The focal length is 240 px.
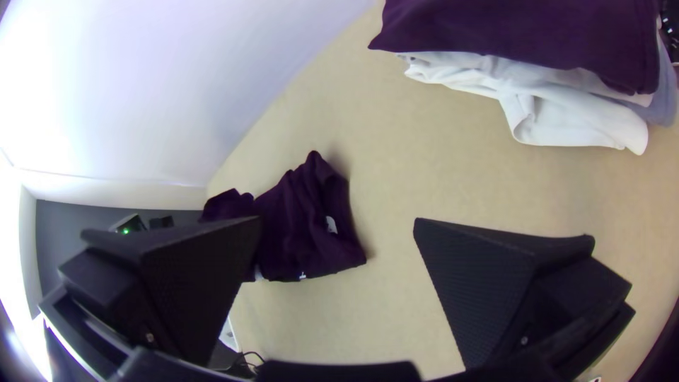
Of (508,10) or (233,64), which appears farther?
(233,64)

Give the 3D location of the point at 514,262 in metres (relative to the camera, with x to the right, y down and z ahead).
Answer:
(0.043, 0.025, 0.045)

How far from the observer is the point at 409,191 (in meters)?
0.293

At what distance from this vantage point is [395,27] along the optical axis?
195 millimetres

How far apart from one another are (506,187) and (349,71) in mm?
291

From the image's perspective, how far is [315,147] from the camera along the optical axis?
423 mm

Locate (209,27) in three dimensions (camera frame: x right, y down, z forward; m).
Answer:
(-0.282, -0.291, 0.411)

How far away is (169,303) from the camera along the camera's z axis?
1.68 inches

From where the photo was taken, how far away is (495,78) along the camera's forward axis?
195 millimetres

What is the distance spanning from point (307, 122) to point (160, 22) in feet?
1.305

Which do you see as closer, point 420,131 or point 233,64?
point 420,131

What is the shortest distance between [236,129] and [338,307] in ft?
2.238

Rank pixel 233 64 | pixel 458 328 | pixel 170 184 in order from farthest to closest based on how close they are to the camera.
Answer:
1. pixel 170 184
2. pixel 233 64
3. pixel 458 328

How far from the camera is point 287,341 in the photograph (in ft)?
1.482

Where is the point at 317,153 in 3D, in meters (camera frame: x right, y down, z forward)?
(-0.034, -0.014, 0.365)

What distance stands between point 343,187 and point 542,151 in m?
0.273

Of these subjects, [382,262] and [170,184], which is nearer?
[382,262]

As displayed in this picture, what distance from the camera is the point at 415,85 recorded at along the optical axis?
296 millimetres

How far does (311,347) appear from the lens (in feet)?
1.295

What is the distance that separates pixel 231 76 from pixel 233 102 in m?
0.113

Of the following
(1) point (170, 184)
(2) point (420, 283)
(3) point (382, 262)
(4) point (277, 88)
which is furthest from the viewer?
(1) point (170, 184)

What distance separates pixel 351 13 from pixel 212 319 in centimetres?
58.2

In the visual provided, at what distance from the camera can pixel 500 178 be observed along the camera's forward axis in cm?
21.6
